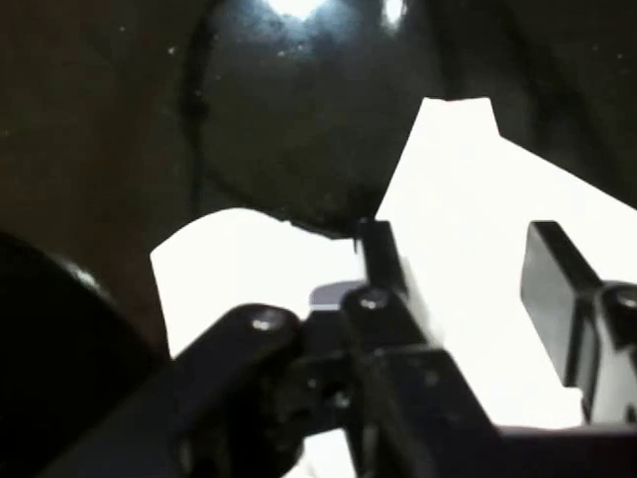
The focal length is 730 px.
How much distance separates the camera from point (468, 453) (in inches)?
3.28

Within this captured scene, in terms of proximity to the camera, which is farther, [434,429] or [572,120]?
[572,120]

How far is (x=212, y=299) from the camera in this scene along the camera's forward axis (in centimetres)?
20.0

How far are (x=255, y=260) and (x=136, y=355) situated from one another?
0.143 feet

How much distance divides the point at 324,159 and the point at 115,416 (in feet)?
0.367

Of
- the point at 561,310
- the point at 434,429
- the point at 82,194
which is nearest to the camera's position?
the point at 434,429

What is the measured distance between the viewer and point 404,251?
0.194 meters

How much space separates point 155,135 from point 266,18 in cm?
4.5

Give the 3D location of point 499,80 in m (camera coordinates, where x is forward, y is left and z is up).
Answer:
(0.190, -0.048, 0.042)

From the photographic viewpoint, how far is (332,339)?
0.126 metres

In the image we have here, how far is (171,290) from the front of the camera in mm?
202

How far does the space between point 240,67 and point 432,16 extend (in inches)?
2.14

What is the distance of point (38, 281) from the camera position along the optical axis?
0.210 metres

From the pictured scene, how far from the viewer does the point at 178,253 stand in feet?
0.664

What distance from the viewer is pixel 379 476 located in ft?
0.303

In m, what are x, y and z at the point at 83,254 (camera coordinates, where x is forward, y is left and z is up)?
(0.208, 0.066, -0.004)

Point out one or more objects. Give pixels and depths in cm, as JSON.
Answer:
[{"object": "black stovetop", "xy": [35, 60], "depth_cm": 20.8}, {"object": "white tissue", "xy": [460, 290], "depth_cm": 19.3}]

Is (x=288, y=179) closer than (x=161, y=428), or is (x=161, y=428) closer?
(x=161, y=428)
